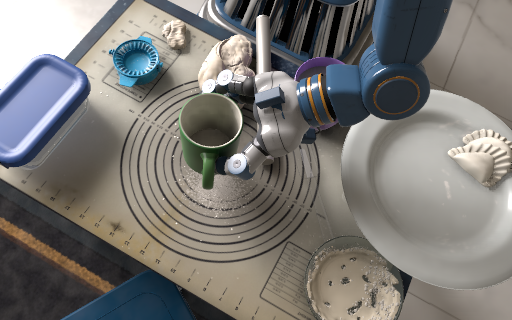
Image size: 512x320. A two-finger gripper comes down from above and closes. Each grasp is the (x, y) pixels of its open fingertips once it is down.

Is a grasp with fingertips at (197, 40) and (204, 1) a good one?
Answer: No

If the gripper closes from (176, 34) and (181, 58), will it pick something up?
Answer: No

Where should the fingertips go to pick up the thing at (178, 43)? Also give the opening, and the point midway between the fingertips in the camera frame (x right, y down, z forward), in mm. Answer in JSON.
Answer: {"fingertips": [[155, 37], [192, 35]], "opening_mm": 63, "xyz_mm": [-143, -215, 710]}

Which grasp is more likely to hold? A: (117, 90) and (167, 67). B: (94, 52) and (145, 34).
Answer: A

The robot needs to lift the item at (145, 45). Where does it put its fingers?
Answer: [[110, 72], [165, 61]]

